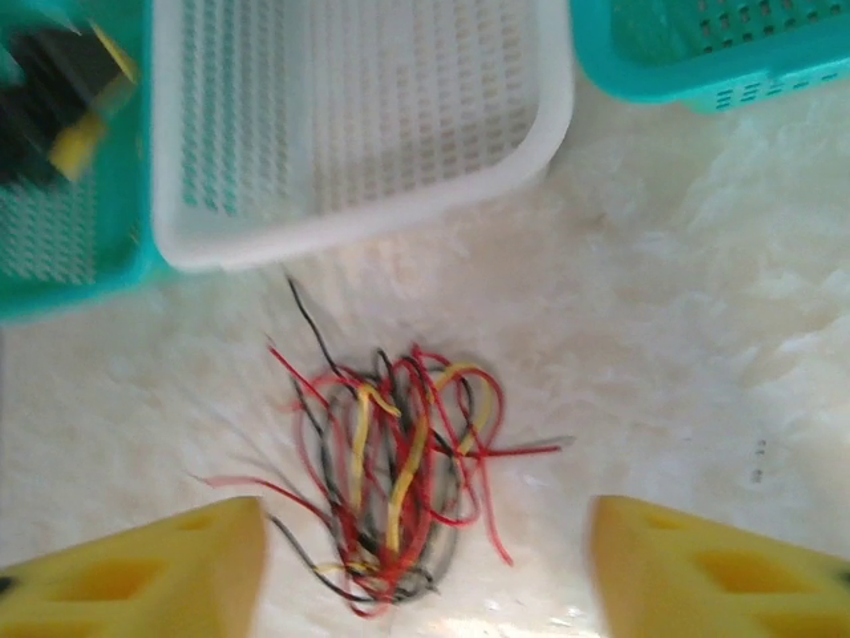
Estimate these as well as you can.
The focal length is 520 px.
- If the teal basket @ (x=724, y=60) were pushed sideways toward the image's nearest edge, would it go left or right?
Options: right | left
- right
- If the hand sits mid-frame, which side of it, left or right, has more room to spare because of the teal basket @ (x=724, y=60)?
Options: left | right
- left
